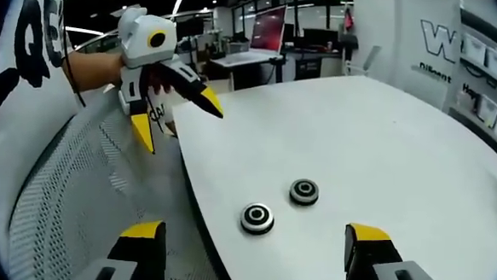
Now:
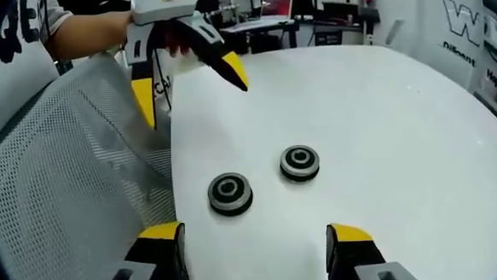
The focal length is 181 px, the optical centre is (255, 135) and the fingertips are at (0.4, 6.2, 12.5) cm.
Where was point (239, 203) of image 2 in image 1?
[266, 225]
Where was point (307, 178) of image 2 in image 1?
[310, 203]
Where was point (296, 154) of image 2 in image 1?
[302, 186]
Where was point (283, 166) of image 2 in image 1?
[293, 195]
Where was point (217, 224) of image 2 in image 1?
[249, 241]
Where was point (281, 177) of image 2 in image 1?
[291, 203]
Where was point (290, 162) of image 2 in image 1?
[298, 192]
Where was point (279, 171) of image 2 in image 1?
[289, 198]
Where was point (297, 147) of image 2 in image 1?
[302, 180]
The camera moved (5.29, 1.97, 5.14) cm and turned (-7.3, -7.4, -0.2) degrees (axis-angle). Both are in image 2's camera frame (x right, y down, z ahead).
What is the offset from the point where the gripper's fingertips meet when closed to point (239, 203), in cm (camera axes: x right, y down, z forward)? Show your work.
Same point in image 1: (266, 225)
Lens distortion: small
With the camera's turn undone = (266, 225) rotated by (7.3, 7.4, 0.2) degrees = (288, 199)
Parallax in x = 288 - 239 = 49 px
Pixels from centre = 288 - 255 = 33 px
Depth = (focal length × move right - pixels from centre × move ahead) / parallax = (181 × 5.29 - 33 × 5.14) / 49 = (957.49 - 169.62) / 49 = 787.87 / 49 = 16.1 cm
Right of the camera ≈ -1.5 cm
Down from the camera ≈ 6.3 cm
Offset = (right, down, depth) - fingertips = (-1.5, 6.3, 16.1) - (0.4, 6.2, 12.5) = (-1.9, 0.1, 3.6) cm
Is that point where the fingertips would close? no
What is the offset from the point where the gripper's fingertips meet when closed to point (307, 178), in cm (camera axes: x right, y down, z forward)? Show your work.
Same point in image 1: (310, 203)
Lens distortion: too large to triangulate
Depth ≈ 17.1 cm
Right of the camera ≈ 5.2 cm
Down from the camera ≈ 4.3 cm
Offset = (right, down, depth) - fingertips = (5.2, 4.3, 17.1) - (0.4, 6.2, 12.5) = (4.8, -1.9, 4.6) cm
Is that point where the fingertips would close? no
